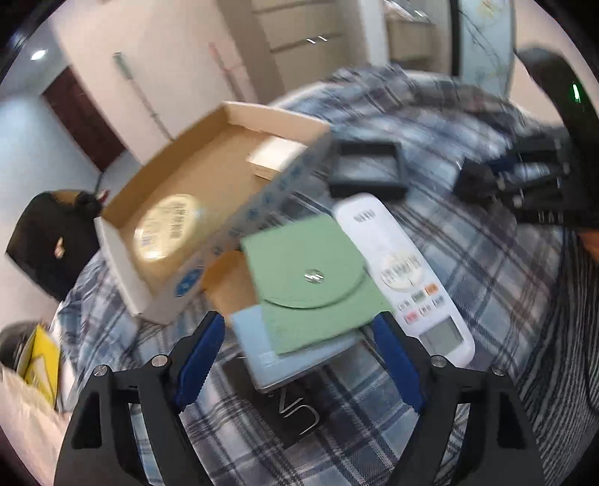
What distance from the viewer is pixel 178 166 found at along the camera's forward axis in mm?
268

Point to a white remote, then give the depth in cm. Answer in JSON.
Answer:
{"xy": [403, 276], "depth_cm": 13.1}

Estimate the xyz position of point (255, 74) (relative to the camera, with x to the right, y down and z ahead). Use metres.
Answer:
(-0.277, -1.132, 1.119)

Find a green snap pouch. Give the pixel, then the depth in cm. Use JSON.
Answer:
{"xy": [311, 280], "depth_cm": 13.5}

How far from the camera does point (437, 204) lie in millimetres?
169

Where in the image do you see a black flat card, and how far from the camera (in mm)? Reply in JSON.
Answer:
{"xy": [295, 406], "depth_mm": 108}

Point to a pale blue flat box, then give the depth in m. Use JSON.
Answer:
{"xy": [295, 354], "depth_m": 0.107}

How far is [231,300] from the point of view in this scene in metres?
0.151

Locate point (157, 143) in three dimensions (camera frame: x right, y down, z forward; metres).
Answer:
(-0.933, -0.718, 1.179)

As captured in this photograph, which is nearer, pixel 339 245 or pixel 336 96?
pixel 339 245

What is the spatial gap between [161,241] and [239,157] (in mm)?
152

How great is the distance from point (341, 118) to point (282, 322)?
0.264 m

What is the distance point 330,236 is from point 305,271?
0.110 feet

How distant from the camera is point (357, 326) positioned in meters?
0.119

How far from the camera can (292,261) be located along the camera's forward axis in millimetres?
143

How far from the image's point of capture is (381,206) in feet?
0.539

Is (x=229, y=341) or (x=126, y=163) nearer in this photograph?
(x=229, y=341)

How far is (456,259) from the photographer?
14.1 cm

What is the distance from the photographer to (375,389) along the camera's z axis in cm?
11.6

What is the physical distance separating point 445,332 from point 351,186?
129 millimetres

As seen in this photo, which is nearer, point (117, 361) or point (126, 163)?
point (117, 361)
